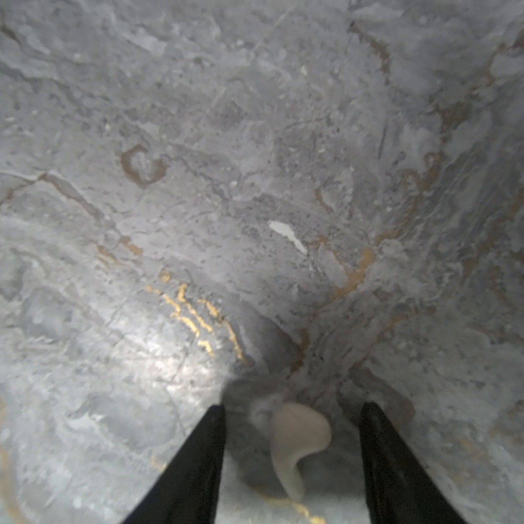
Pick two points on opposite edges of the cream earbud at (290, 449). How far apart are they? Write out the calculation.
Physical size ≈ 2.5 cm
Edge pixels: (277, 477), (311, 408)
Size in pixels = √((311 - 277)² + (477 - 408)²) = 77 px
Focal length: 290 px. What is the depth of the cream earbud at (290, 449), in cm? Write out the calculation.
Depth = focal length · physical size / size in pixels = 290 · 2.5 / 77 = 9.4 cm
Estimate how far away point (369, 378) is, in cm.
9.7
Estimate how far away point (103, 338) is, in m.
0.096
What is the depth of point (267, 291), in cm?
9.5
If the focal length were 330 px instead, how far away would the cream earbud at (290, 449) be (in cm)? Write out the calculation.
Depth = focal length · physical size / size in pixels = 330 · 2.5 / 77 = 10.7 cm
